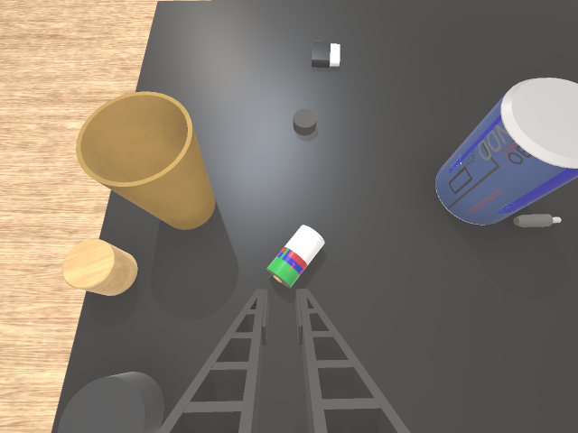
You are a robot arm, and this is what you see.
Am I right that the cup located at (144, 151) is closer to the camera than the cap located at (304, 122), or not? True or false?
true
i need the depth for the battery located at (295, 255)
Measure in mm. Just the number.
250
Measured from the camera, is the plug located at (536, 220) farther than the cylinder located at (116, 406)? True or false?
true
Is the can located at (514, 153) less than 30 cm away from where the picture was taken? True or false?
true
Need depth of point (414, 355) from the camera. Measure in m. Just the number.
0.245
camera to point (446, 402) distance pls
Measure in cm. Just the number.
23.2
